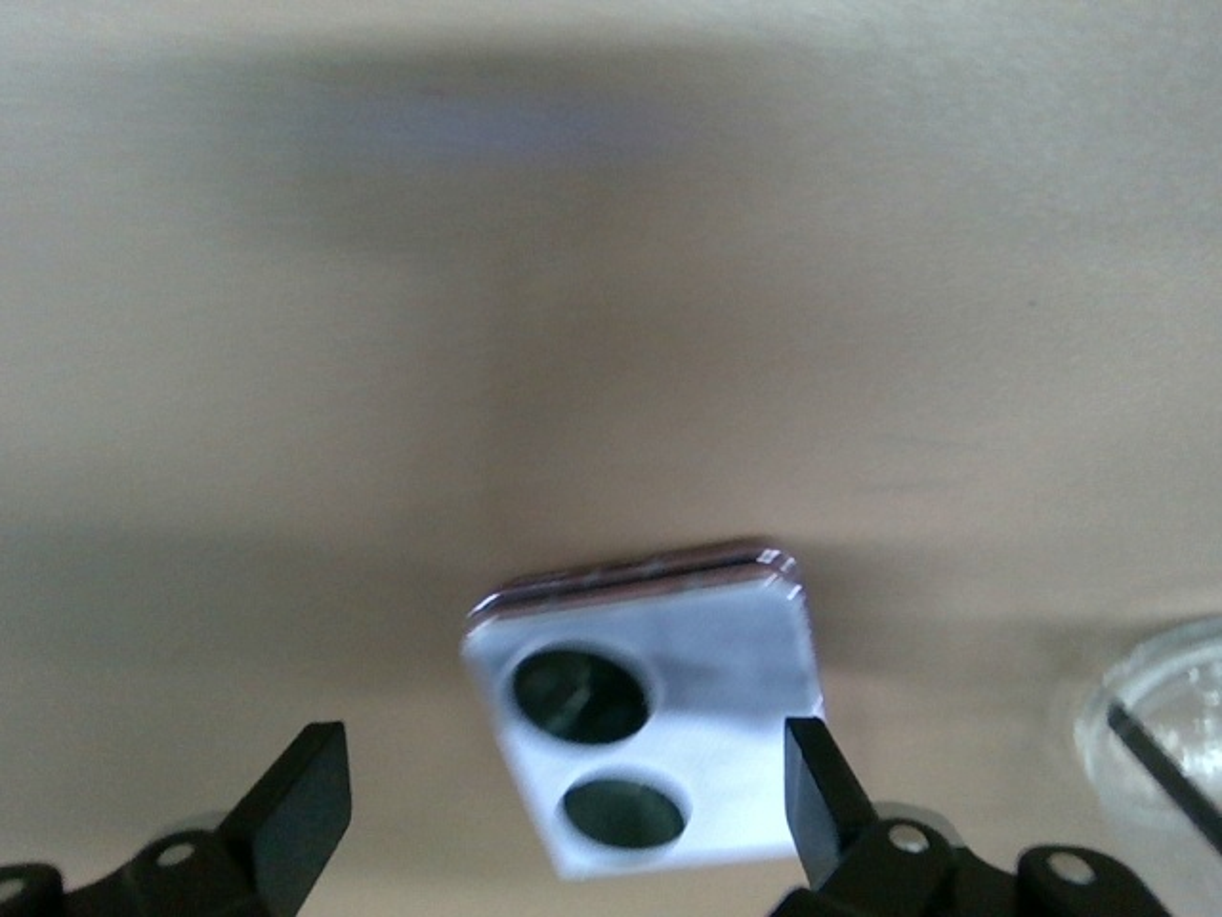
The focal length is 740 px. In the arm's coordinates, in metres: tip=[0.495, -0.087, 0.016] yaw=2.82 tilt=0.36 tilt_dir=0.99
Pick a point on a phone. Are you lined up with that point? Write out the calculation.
Phone: at (650, 703)
Spot straight below the gripper: (575, 682)
Gap right in the picture: about 0.018 m
Gap up in the picture: about -0.007 m
Picture right, in the arm's axes = (cos(yaw), sin(yaw)) = (cos(2.82), sin(2.82)) = (-0.949, 0.316)
Picture up, in the arm's axes = (-sin(yaw), cos(yaw)) = (-0.316, -0.949)
Move = gap right * picture right + gap up * picture up = 0.018 * (-0.949, 0.316) + (-0.007) * (-0.316, -0.949) = (-0.015, 0.012) m
Goal = tip + move = (0.495, -0.087) + (-0.015, 0.012) = (0.480, -0.075) m
Length of the move = sqrt((-0.015)^2 + 0.012^2) = 0.019 m
Lined up (within 0.02 m)? 0.019 < 0.02, so yes
